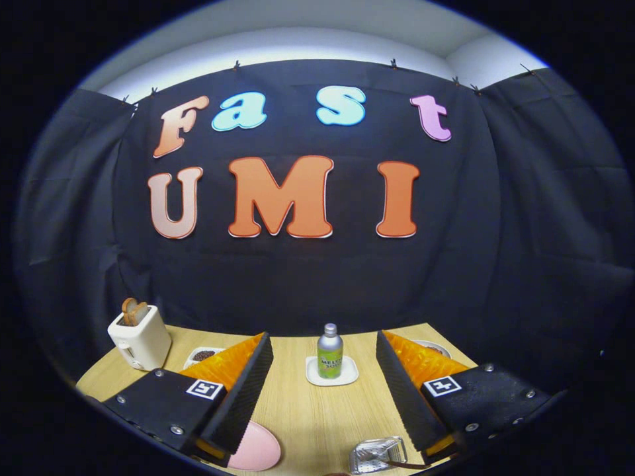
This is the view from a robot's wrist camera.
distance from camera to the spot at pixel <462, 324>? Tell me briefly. It's about 760 mm away.
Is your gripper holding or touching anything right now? No, your gripper's jaws are open and nothing is held between them.
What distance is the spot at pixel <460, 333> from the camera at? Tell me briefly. Maybe 762 mm.
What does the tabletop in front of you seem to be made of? Light-coloured wood
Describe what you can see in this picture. A fisheye view shows your open gripper over a wooden table with a green and silver bottle on a white dish, a white toaster with bread, a pink item and a wire basket, in front of a black curtain with colourful letters spelling "Fast UMI".
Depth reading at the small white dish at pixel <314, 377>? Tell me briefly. Its depth is about 443 mm.
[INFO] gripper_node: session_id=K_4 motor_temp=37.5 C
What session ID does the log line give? K_4
